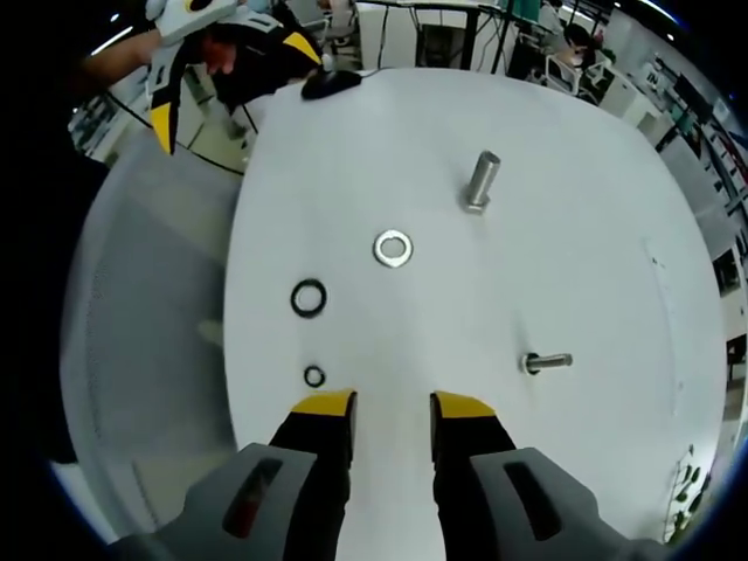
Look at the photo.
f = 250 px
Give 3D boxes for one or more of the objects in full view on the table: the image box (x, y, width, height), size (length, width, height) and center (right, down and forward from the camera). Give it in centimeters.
- metal bolt: [521, 353, 52, 22], [1.5, 1.4, 6.1], [12.5, 6.1, 14.6] cm
- metal bolt: [463, 151, 37, 63], [2.2, 2.1, 6.6], [9.5, -8.5, 19.9] cm

